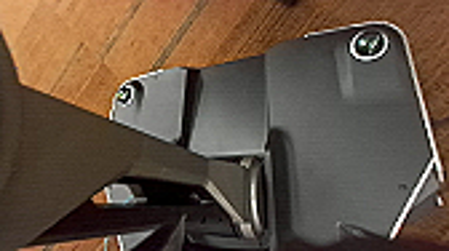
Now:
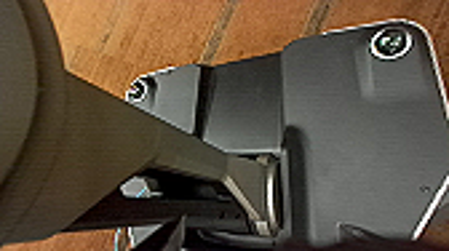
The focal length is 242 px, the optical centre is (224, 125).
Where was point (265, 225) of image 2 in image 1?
[249, 227]
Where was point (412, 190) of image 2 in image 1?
[391, 189]
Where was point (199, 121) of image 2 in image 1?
[185, 125]
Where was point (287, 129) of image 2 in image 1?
[271, 132]
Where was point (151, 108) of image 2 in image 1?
[137, 113]
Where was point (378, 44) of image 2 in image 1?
[356, 46]
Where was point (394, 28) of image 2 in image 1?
[371, 30]
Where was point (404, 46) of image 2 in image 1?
[381, 49]
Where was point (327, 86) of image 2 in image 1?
[309, 89]
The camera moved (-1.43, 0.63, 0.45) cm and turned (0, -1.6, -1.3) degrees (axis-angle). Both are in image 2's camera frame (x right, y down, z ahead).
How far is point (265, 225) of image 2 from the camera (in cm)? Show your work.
Same point in image 1: (249, 227)
Lens distortion: small
Without the rotation = (249, 227) rotated by (0, 1.6, 1.3) degrees = (254, 228)
Shift in x = 254 − 265 = -11 px
Pixels from centre = 254 − 224 = 30 px
Depth = (focal length × move right − pixels from centre × move ahead) / shift = (242 × (-1.43) − 30 × 0.45) / (-11) = (-346.06 − 13.5) / (-11) = -359.56 / (-11) = 32.7 cm
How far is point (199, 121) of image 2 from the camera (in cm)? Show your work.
Same point in image 1: (185, 125)
Lens distortion: small
Without the rotation = (185, 125) rotated by (0, 1.6, 1.3) degrees = (192, 124)
Shift in x = 192 − 199 = -7 px, too small to triangulate
Depth by eye ≈ 52.6 cm
